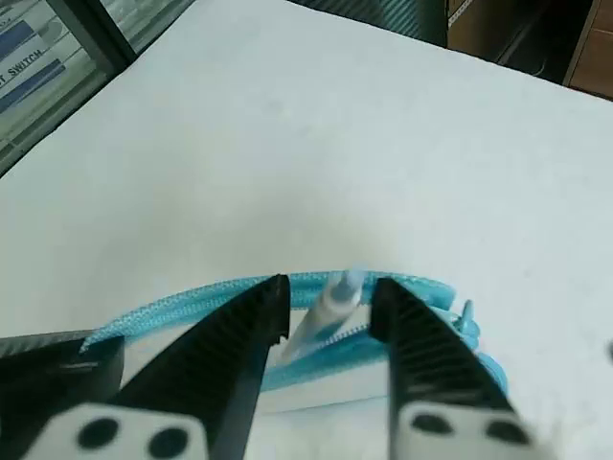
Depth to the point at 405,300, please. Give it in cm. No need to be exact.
12
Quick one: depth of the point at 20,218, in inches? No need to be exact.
18
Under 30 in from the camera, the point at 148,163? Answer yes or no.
yes
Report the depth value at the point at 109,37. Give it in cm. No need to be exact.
50
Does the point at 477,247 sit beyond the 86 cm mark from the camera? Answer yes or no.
no
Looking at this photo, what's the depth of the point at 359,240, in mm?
372
